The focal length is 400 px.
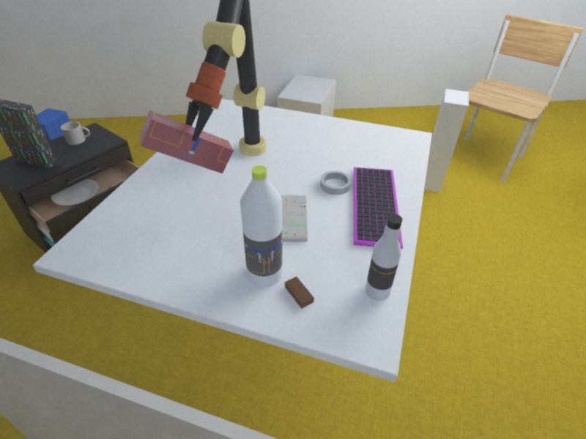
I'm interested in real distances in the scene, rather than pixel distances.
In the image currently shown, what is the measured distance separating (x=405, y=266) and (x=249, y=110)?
697 mm

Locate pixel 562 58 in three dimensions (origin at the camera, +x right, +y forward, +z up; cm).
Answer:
(158.2, 234.6, 94.9)

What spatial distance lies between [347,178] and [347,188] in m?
0.040

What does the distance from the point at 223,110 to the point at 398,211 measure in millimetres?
883

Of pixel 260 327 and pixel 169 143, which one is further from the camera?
pixel 169 143

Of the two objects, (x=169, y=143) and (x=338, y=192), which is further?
(x=338, y=192)

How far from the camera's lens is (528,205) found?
239.4 centimetres

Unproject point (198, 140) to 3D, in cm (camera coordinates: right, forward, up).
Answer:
(-23.2, 98.3, 19.6)

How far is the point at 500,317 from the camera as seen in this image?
1.791 meters

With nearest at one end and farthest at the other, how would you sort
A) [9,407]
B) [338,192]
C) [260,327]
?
[260,327] → [9,407] → [338,192]

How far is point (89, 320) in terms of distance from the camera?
1.753m

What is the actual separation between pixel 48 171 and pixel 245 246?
1.423m

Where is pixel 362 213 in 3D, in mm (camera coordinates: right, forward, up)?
(198, 1144, 18)

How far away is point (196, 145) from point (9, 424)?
1.279 metres

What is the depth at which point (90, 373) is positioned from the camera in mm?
634

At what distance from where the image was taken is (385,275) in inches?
34.40

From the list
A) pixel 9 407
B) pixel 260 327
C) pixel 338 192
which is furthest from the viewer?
pixel 338 192

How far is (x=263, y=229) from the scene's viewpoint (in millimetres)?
834

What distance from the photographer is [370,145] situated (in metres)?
1.456

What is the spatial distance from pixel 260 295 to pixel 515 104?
218.5 centimetres

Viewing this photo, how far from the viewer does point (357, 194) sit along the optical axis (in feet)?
3.969

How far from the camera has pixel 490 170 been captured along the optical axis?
2.668 metres
